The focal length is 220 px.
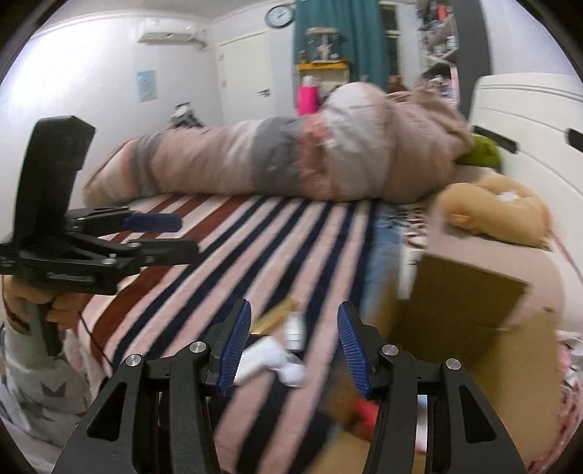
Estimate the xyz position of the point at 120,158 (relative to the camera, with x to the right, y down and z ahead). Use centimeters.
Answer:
(-69.9, -36.7, 66.4)

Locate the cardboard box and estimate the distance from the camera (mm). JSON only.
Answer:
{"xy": [474, 328], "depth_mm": 173}

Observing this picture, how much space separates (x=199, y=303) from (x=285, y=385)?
8.38 inches

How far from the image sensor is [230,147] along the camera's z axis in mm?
635

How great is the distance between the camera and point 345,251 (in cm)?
47.4

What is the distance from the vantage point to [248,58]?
236.0 cm

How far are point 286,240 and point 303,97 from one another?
244.6 cm

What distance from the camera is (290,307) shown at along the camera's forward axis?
1.150 ft

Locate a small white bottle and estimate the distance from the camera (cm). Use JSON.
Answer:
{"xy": [295, 328], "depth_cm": 30.9}

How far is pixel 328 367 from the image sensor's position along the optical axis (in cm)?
27.2

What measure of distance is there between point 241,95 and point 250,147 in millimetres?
3038

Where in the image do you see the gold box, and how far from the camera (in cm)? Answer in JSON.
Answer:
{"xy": [273, 317], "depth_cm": 33.4}

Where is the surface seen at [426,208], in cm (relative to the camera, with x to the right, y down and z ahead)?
(39.5, -11.5, 55.9)

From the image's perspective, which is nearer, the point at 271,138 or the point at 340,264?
the point at 340,264

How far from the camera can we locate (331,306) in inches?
14.09

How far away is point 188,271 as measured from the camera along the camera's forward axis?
44.5 cm

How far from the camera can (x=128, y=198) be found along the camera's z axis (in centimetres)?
77.5

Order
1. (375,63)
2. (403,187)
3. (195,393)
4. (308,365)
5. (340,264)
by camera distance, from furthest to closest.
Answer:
(375,63)
(403,187)
(340,264)
(308,365)
(195,393)

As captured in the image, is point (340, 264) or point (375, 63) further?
point (375, 63)
